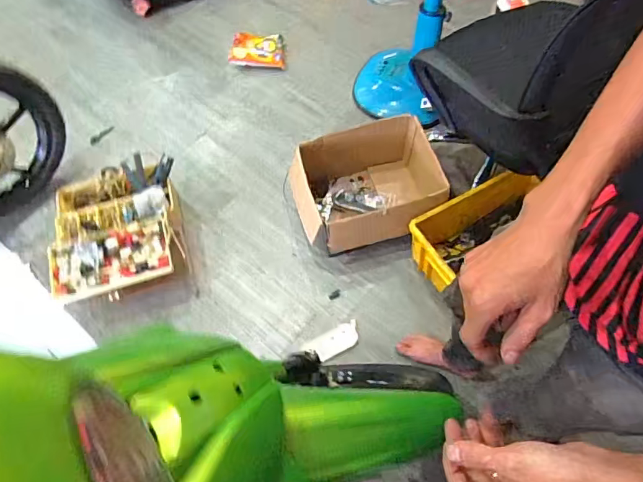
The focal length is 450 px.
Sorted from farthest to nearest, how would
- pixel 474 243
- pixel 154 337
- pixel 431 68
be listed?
1. pixel 474 243
2. pixel 431 68
3. pixel 154 337

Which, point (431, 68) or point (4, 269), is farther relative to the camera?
point (4, 269)

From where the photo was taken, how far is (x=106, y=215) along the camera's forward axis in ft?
4.232

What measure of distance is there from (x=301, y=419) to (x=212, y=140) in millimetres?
1242

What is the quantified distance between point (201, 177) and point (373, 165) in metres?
0.597

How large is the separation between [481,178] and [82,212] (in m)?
1.203

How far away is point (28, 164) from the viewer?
1459 millimetres

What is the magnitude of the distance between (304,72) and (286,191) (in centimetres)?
54.8

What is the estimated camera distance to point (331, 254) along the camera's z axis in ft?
4.482

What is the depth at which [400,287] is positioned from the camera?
132.7 cm

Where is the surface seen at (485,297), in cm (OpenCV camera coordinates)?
(12.9, 4.5, 35.4)

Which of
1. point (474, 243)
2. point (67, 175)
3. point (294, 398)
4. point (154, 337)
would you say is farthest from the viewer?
point (67, 175)

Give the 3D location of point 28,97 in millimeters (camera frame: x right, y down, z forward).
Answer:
(-848, -415, 1295)

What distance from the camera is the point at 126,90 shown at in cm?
171.7

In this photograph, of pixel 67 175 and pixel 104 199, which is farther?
pixel 67 175

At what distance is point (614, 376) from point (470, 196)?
75.8 cm

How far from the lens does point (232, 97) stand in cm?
172.4

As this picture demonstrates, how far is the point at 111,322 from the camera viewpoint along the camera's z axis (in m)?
1.291

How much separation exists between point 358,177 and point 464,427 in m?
1.159

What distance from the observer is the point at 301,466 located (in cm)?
55.0

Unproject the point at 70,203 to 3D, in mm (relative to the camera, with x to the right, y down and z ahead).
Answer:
(-771, -115, 1378)

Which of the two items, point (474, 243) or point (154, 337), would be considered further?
point (474, 243)

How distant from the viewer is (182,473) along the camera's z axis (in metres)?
0.414
